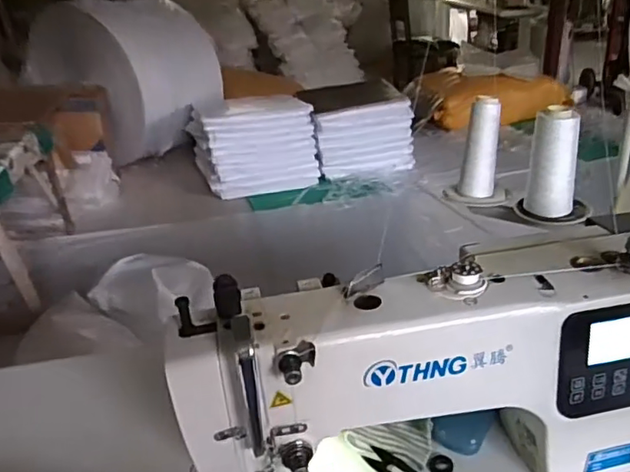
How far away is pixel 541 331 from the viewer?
43.7cm

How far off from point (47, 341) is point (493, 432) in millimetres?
1524

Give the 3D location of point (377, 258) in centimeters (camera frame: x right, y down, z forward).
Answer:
(27.4, 9.5, 236.7)

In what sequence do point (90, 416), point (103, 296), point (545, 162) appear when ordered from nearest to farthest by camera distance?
point (90, 416), point (545, 162), point (103, 296)

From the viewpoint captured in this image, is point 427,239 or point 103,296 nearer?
point 103,296

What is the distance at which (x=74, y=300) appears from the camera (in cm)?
208.8

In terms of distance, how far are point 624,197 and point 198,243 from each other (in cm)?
223.1

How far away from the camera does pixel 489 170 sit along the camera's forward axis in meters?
0.926

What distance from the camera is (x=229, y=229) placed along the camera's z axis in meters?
2.867

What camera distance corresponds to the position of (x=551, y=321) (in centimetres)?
43.2

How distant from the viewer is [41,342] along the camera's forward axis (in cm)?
181.2

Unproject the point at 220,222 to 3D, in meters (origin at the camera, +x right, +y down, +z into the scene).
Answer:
(-0.442, -0.066, 2.886)

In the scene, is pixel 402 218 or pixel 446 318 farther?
pixel 402 218

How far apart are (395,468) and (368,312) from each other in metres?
0.230

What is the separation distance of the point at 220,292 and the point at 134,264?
73.38 inches

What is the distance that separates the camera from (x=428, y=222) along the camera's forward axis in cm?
268.1

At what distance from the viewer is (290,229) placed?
111.61 inches

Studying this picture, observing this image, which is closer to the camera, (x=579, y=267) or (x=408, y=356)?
(x=408, y=356)

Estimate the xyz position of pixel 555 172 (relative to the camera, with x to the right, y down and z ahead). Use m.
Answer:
(0.378, -0.101, 0.834)

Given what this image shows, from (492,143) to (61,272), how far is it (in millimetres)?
2208

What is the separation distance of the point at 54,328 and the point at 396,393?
5.163ft

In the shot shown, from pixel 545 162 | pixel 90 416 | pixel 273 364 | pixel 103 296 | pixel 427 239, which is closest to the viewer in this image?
pixel 273 364

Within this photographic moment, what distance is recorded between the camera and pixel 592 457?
0.512 m
